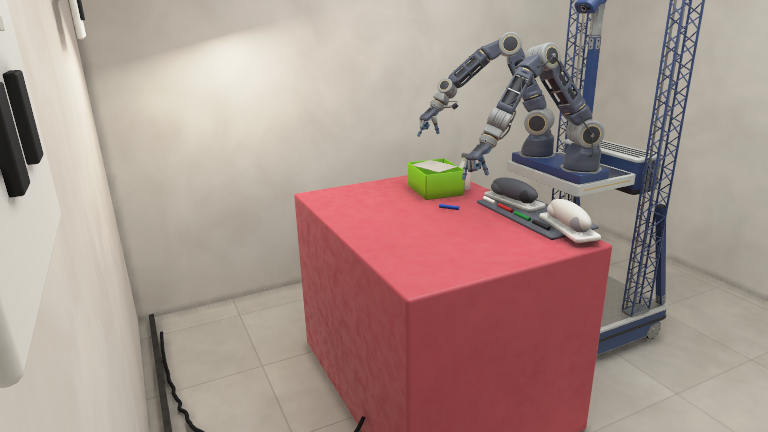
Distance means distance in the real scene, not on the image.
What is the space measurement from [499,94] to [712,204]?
4.605 ft

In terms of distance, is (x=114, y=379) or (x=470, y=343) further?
(x=470, y=343)

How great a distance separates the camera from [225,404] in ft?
7.317

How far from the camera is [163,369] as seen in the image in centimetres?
246.1

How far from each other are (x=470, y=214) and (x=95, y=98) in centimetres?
178.3

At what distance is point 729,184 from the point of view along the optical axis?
2979 millimetres

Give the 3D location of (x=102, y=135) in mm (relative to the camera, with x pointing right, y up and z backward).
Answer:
(-1323, 378, -2505)

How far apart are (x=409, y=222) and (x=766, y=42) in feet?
7.056

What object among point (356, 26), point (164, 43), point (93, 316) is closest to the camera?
point (93, 316)

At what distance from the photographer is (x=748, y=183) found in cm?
288.4

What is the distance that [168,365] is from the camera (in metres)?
2.488

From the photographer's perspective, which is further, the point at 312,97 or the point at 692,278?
the point at 692,278

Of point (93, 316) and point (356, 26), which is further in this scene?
point (356, 26)

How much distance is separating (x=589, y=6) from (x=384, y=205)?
1.125m

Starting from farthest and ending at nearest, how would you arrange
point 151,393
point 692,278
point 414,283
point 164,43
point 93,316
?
point 692,278 → point 164,43 → point 151,393 → point 414,283 → point 93,316

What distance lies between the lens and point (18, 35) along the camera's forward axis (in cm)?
90.2

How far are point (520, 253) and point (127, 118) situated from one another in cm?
193.3

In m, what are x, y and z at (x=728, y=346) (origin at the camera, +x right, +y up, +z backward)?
(1.632, -0.618, -2.526)

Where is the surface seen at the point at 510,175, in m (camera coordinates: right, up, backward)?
(0.873, 0.279, -3.678)

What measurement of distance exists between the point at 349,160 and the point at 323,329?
114.8 cm

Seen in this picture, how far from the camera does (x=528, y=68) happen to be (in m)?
1.952

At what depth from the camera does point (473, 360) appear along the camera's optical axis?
164.8 centimetres

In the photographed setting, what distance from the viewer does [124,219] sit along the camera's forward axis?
266.5cm
